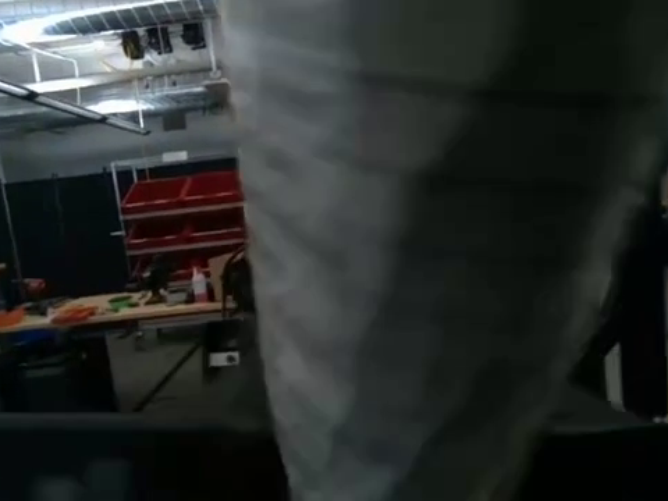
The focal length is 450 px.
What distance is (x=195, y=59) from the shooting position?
4265 mm

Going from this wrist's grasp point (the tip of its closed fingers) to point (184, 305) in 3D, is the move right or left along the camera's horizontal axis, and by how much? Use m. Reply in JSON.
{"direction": "left", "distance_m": 0.866}

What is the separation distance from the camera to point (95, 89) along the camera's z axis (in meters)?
4.266

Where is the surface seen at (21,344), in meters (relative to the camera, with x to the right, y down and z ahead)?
(-1.839, 0.553, 2.628)

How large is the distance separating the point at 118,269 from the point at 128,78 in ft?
5.925

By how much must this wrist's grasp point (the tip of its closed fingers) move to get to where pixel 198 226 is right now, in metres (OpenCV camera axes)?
(-1.231, -0.238, 3.950)

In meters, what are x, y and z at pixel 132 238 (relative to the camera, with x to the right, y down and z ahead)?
(-1.822, -0.106, 4.079)

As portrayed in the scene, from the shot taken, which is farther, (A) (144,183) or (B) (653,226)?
(A) (144,183)

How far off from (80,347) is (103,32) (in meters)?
2.645

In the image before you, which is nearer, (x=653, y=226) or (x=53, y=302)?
(x=653, y=226)

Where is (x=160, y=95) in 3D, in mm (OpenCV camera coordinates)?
(-1649, -1475, 4290)

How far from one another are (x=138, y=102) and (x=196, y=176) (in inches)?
35.33

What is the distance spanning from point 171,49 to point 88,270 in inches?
87.02

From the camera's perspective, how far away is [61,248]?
160.82 inches

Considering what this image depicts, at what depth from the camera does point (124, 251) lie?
13.497 feet

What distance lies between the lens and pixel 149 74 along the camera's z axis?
4268 millimetres

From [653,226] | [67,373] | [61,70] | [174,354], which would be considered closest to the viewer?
[653,226]

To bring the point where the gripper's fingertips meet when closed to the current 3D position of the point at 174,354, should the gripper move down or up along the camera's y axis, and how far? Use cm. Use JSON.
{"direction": "down", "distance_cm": 83.9}

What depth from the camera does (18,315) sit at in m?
2.718

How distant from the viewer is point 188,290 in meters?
2.775

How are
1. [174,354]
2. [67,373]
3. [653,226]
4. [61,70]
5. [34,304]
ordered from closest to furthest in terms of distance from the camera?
[653,226]
[67,373]
[34,304]
[174,354]
[61,70]

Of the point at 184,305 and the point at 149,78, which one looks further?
the point at 149,78

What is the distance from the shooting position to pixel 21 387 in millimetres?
2443

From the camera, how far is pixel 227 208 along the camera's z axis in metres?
4.011

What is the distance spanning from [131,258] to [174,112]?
144.9cm

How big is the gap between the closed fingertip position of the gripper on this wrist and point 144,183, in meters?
4.613

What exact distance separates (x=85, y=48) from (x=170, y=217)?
178.9 centimetres
